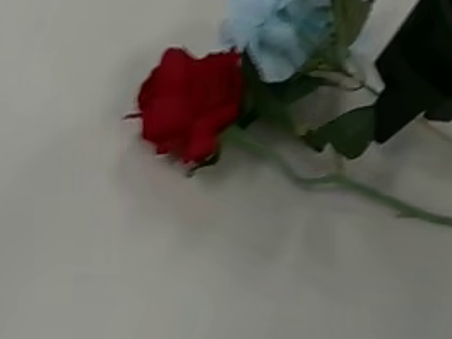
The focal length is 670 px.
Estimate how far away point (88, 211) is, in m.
0.426
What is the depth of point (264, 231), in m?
0.443
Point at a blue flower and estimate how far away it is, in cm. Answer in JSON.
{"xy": [279, 14], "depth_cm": 45.7}
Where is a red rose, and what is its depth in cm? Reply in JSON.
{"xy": [185, 107], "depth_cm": 42.1}
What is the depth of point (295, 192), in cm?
46.8
